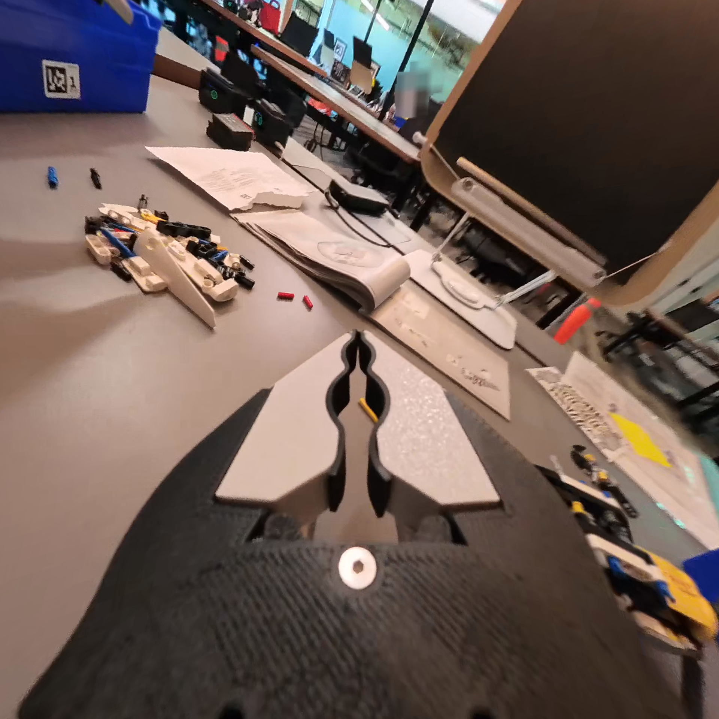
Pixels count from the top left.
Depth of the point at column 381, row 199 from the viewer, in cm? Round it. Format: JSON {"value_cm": 62}
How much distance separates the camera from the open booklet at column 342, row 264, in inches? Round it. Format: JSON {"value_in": 13}
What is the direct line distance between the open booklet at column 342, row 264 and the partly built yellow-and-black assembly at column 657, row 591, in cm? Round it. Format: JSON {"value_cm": 33}
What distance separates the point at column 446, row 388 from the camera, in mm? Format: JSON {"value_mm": 307}
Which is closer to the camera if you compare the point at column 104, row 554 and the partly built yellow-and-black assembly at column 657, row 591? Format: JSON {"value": "point at column 104, row 554"}
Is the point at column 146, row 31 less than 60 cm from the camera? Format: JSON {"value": true}
